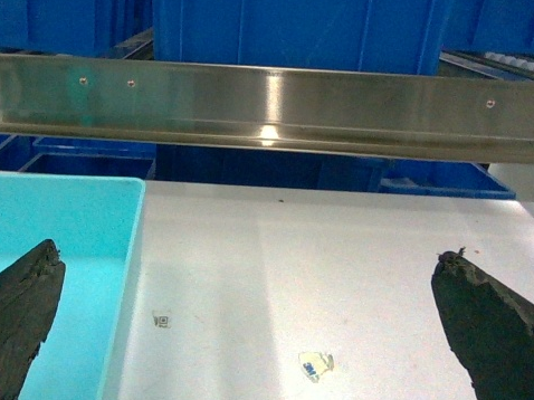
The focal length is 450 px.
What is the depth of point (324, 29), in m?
0.50
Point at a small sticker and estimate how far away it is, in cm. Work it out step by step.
Pixel: (316, 363)
Edge pixels: (302, 367), (333, 367)
Size in pixels = 333 - 302 = 31 px
True size ≈ 2.6 cm
Distance from the camera = focal length · true size / size in pixels = 450 · 2.6 / 31 = 37.7 cm
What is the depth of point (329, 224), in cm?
54.3
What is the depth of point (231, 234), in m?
0.52
